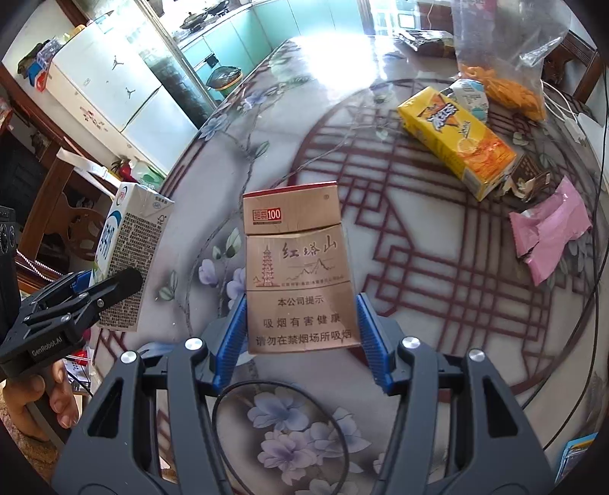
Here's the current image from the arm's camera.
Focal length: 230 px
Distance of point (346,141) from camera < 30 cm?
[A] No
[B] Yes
[B]
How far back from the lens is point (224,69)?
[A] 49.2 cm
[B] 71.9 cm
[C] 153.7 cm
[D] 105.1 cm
[C]
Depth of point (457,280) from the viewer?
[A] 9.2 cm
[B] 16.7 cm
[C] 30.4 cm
[B]
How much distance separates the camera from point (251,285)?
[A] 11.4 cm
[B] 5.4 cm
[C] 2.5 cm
[A]
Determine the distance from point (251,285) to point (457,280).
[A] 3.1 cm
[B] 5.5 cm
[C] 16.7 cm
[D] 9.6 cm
[C]
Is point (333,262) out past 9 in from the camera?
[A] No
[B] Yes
[A]
